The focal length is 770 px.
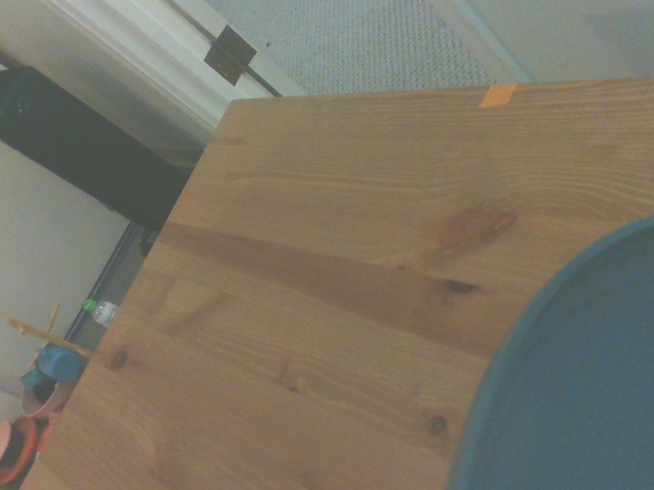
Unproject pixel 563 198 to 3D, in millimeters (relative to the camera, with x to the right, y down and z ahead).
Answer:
(126, -25, 419)

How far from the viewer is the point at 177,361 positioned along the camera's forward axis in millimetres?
584

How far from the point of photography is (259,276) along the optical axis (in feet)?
1.858

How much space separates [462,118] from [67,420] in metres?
0.410

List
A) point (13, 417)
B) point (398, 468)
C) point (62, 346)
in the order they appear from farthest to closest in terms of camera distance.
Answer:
point (13, 417), point (62, 346), point (398, 468)

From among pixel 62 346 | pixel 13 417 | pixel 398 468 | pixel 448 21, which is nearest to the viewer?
pixel 398 468

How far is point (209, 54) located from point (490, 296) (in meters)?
1.607

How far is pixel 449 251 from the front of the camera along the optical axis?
0.454 metres

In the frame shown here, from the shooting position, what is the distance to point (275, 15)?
8.753 feet

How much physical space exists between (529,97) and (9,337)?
6.816 ft

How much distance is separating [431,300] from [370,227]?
0.085 metres

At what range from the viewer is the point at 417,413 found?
41.2 cm

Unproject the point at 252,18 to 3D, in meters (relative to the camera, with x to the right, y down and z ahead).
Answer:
(-0.265, -0.812, 2.777)

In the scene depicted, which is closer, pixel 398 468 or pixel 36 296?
pixel 398 468

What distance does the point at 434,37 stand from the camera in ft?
6.498

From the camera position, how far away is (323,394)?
18.30 inches

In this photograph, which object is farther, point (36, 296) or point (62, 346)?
point (36, 296)

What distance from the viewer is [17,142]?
71.46 inches

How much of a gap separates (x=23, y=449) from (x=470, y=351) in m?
1.927

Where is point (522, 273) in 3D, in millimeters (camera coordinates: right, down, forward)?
(102, 15, 412)

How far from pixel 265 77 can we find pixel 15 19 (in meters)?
0.631

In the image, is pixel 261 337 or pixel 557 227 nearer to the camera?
pixel 557 227

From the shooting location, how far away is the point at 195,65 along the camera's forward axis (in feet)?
6.127
